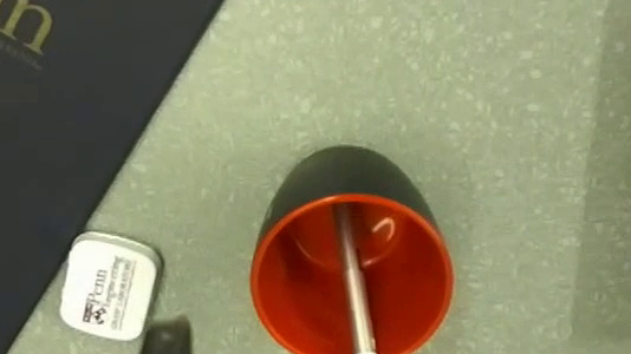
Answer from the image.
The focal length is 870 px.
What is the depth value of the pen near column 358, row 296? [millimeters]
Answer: 405 mm
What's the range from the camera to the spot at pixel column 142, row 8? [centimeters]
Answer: 41.7 cm
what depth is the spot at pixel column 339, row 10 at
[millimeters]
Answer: 425 mm
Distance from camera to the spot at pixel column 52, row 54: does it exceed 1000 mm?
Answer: no
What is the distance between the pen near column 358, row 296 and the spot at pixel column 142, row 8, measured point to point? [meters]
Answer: 0.172 m
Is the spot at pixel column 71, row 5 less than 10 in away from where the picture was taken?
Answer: no
